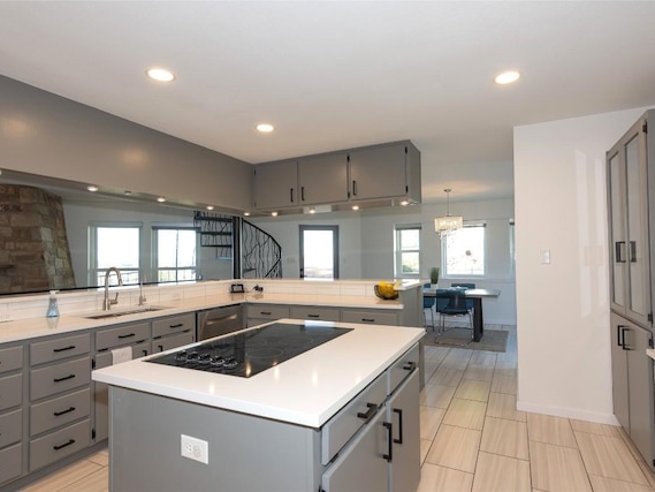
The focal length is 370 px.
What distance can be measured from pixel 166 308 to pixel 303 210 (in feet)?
5.82

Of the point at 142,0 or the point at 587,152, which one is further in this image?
the point at 587,152

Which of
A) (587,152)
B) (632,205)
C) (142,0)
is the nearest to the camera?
(142,0)

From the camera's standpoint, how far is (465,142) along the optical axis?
362 cm

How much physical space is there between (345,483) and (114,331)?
2118 mm

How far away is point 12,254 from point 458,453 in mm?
3456

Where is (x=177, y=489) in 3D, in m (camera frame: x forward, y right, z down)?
(1.19, -0.47, 0.77)

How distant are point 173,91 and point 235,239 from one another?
7.94 feet

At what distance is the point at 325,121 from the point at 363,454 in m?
2.46

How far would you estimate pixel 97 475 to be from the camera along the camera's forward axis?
2.31 meters

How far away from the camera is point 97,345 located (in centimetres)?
251

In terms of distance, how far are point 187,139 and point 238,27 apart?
192 centimetres

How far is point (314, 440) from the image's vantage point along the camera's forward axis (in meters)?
1.02

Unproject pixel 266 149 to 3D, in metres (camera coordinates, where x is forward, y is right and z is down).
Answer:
(3.78, -0.61, -0.98)

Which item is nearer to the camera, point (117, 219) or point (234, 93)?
point (234, 93)

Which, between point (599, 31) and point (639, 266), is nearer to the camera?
point (599, 31)

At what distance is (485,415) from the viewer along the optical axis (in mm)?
3054

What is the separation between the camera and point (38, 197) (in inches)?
113

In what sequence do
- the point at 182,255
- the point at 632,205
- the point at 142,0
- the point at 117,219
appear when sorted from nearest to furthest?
the point at 142,0 < the point at 632,205 < the point at 117,219 < the point at 182,255

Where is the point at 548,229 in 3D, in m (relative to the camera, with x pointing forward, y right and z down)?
(3.07, 1.85, -0.14)

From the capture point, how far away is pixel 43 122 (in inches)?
96.6

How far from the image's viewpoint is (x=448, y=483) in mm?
2158

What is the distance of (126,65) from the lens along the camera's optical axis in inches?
84.1
